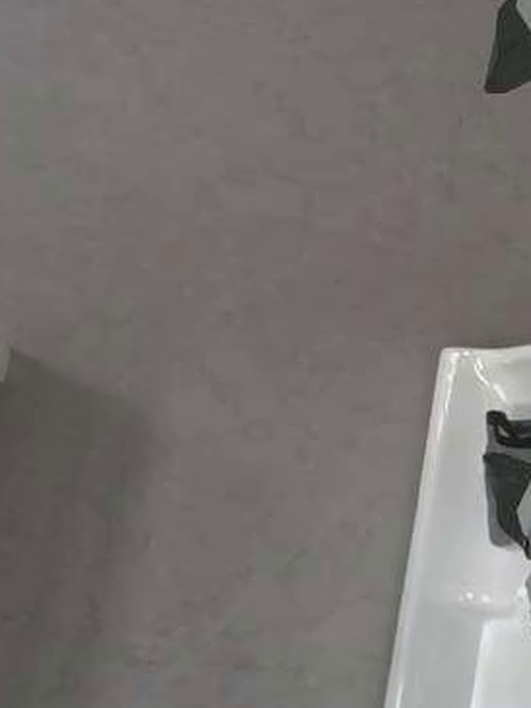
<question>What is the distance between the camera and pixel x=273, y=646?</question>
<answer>639 mm</answer>
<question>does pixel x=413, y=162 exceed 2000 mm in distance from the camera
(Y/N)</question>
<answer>N</answer>
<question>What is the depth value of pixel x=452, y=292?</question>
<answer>714 mm</answer>
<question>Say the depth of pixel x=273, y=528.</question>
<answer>649 mm</answer>
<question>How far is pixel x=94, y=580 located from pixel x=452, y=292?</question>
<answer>403 mm</answer>
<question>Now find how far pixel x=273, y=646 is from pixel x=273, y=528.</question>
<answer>95 mm</answer>
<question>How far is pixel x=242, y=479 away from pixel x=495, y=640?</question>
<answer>250 mm</answer>
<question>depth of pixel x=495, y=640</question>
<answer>630 mm</answer>
